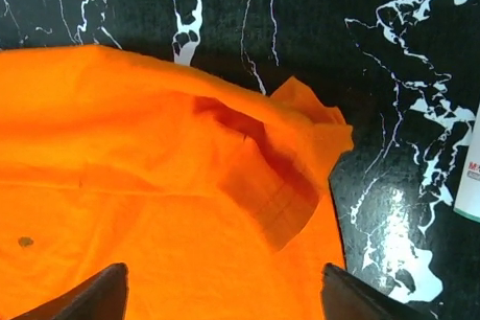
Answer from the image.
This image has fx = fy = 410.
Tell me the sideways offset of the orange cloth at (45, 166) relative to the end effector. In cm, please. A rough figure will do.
left 13 cm
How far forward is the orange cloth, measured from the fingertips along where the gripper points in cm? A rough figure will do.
approx. 13 cm
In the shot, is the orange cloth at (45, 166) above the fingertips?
yes
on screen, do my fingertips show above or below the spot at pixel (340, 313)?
above
